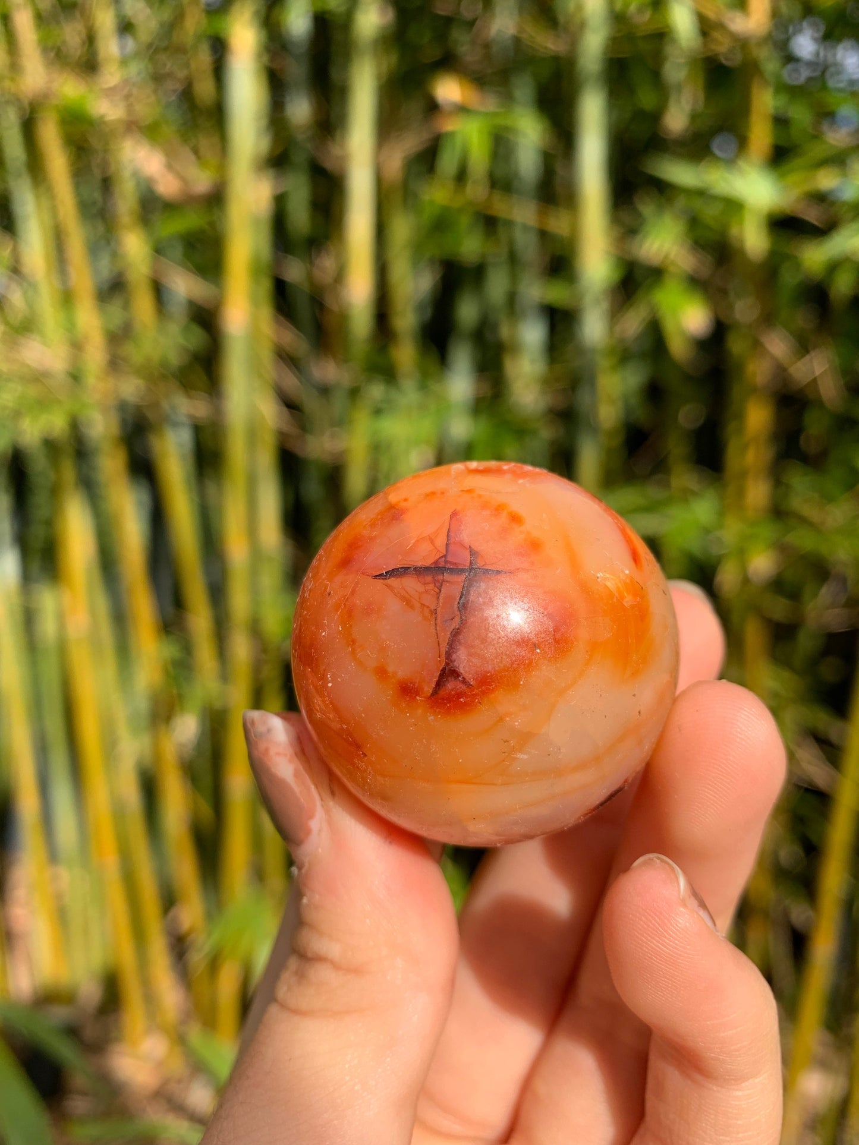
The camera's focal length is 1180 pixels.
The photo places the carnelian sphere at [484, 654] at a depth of 13 cm.
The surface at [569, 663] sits 13 cm from the camera.
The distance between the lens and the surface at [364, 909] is 14 cm.
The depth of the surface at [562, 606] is 13 cm.
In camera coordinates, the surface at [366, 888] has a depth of 14 cm.
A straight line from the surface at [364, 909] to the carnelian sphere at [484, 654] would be 4 cm long.
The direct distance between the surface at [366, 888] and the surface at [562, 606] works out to 4 cm.
